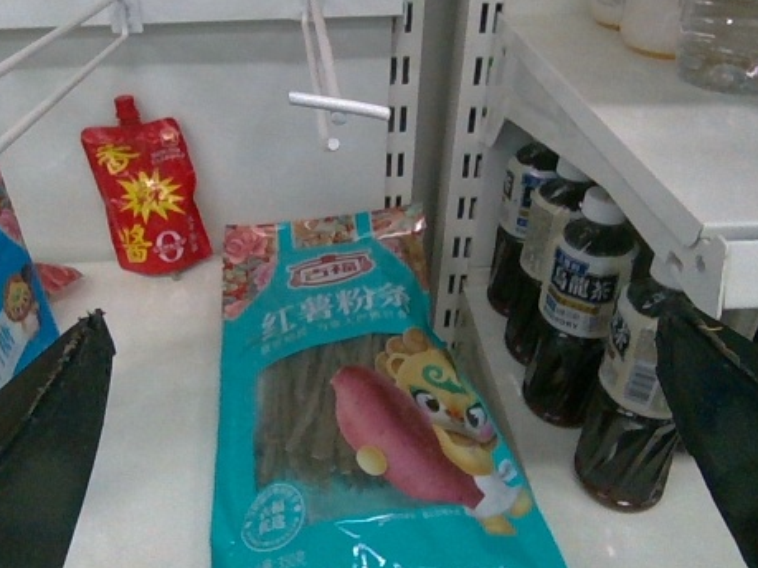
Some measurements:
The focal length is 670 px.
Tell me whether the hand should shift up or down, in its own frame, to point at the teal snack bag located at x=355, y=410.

down

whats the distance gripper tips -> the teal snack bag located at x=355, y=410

36.2 cm

